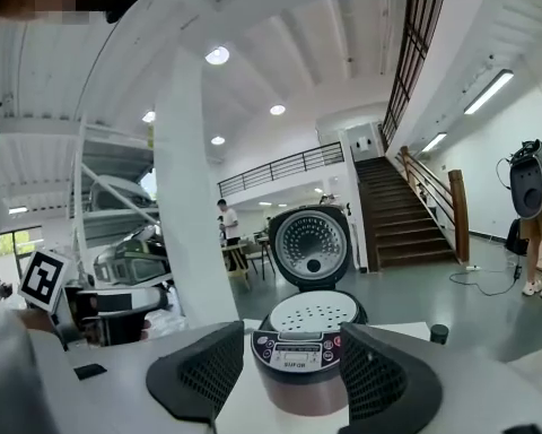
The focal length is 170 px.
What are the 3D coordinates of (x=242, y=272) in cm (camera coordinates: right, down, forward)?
(-50.8, 95.4, 281.4)

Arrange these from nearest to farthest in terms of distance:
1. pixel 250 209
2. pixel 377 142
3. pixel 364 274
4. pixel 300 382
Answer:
pixel 300 382
pixel 364 274
pixel 377 142
pixel 250 209

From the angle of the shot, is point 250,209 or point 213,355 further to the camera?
point 250,209

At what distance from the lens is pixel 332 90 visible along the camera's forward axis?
5.150 meters

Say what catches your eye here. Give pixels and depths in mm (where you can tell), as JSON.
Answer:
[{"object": "tray", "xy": [313, 314]}, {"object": "cooker", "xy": [304, 363], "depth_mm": 206}]

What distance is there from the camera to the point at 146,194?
101.9cm

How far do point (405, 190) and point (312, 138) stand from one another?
3810 mm

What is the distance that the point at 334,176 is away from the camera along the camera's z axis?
5.670m

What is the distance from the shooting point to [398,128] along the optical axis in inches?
126.97

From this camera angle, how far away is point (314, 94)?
5.392m

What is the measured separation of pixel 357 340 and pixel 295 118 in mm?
6970

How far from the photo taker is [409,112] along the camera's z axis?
8.053ft

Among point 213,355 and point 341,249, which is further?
point 341,249

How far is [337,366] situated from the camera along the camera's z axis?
0.188m

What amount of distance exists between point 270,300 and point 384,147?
585.4 cm

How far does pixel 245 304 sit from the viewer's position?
2.102m

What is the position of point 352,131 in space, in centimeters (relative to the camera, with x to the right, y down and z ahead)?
(281.4, -310.5, 542.7)

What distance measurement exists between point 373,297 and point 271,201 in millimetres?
5584
